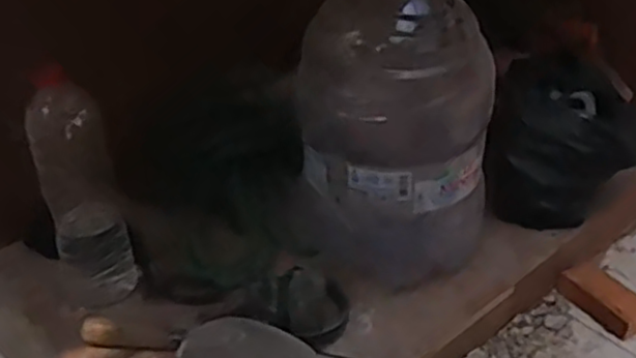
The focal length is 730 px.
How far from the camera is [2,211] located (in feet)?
3.428

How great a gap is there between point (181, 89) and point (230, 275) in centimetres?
33.0

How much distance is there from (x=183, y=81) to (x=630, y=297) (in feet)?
2.373

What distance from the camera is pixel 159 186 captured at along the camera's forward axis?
1.059 meters

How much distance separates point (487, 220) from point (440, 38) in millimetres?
323

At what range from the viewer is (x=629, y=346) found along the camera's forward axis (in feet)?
3.163

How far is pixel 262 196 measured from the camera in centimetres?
109.0

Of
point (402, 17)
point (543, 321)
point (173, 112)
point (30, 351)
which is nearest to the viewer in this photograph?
point (402, 17)

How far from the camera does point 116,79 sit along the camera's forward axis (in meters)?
1.099

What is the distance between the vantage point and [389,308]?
91.8 centimetres

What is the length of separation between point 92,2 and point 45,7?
0.070m

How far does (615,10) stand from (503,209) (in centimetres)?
38.1

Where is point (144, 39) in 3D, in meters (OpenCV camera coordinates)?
(-0.264, -0.212, 1.122)

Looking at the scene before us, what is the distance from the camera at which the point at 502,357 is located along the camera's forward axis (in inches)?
37.40

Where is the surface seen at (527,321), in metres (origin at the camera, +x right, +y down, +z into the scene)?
(0.290, 0.197, 1.002)

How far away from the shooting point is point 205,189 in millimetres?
1078

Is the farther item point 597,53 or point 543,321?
point 597,53

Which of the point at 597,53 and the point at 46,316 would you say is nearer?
the point at 46,316

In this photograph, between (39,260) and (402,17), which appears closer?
(402,17)

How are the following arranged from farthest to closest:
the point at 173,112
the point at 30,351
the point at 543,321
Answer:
the point at 173,112, the point at 543,321, the point at 30,351

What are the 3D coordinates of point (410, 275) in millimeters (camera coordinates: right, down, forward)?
(118, 123, 928)

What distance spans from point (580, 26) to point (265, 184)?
0.538m

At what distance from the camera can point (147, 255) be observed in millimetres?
1007
